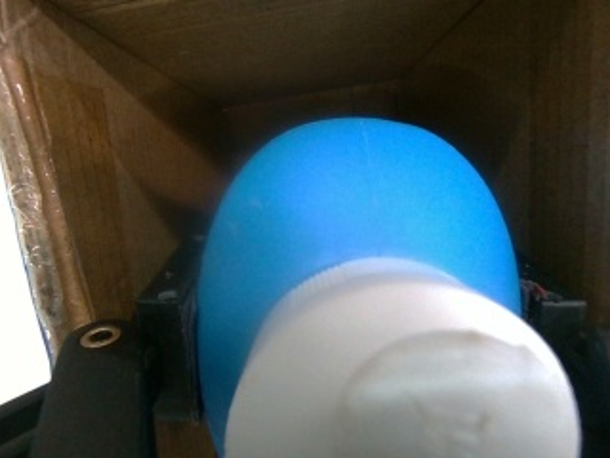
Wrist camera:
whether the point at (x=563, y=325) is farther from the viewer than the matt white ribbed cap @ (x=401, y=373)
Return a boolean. true
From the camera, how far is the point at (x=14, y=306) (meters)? The camera is separated from the point at (x=14, y=306) by 0.260 meters.
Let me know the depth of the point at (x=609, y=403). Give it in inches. The range from the camera to the point at (x=609, y=403) is 2.5 inches.
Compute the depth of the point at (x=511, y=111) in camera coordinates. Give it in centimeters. The point at (x=511, y=111) is at a depth of 10.0 centimeters.
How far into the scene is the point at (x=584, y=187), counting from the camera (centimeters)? The camera is separated from the point at (x=584, y=187) by 7.9 centimeters.
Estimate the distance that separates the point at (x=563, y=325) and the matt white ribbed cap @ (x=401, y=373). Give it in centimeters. Measured in 3D, the distance from the point at (x=563, y=325) to the matt white ribbed cap @ (x=401, y=373) is 4.3 centimeters.
